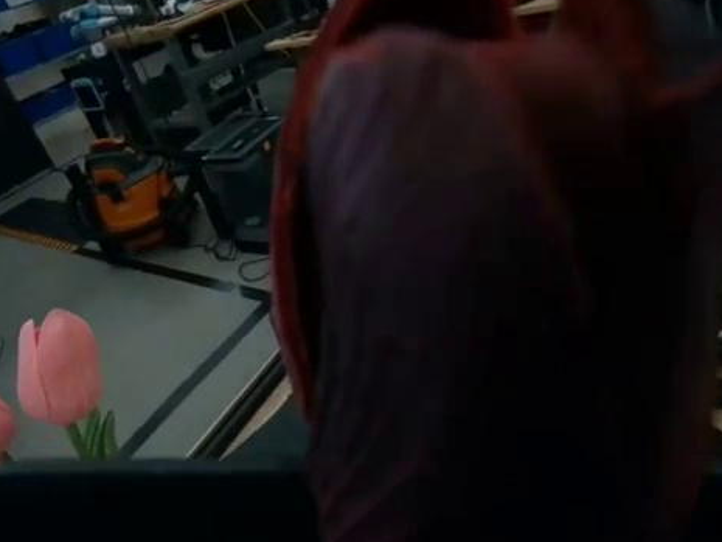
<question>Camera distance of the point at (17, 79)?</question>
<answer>About 411.1 centimetres.</answer>
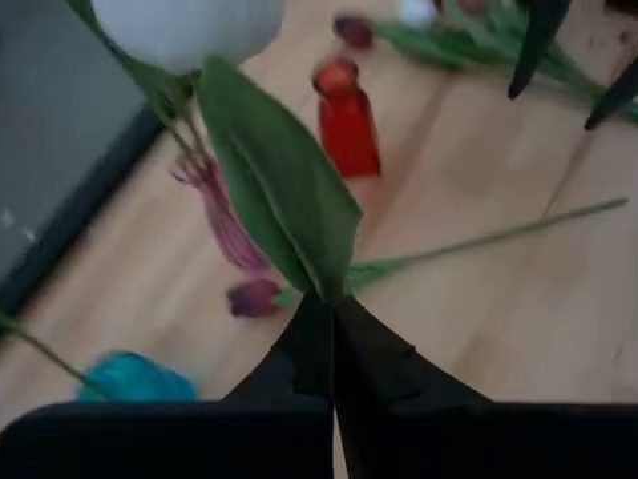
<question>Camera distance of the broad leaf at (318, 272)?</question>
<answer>About 10.3 centimetres.</answer>
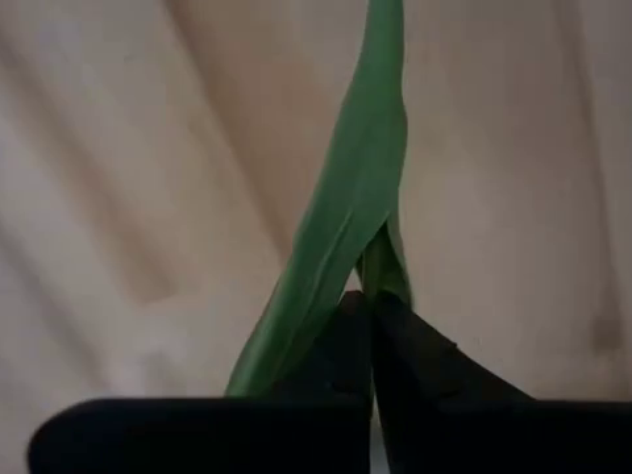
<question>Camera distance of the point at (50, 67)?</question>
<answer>About 20.0 centimetres.</answer>
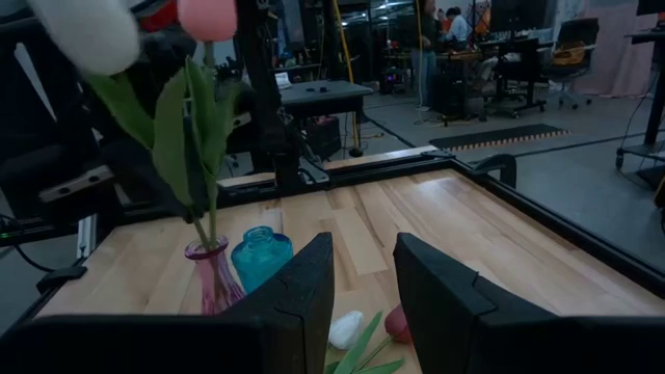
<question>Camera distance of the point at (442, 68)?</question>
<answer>About 431.1 centimetres.</answer>
